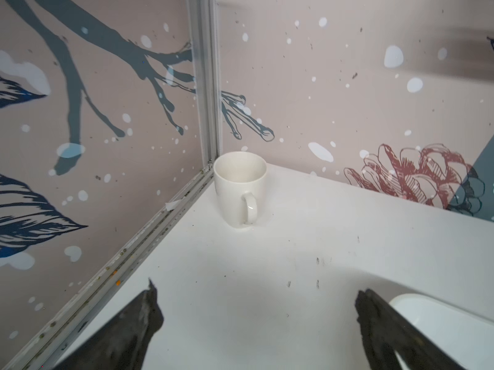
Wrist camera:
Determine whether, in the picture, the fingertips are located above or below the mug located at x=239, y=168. below
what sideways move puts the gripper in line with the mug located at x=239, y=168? 2.6 centimeters to the left
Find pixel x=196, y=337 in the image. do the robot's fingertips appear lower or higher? higher
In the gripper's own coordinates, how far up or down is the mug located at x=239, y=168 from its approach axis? 5.2 centimeters down
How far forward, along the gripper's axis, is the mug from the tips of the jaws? 25.6 centimeters
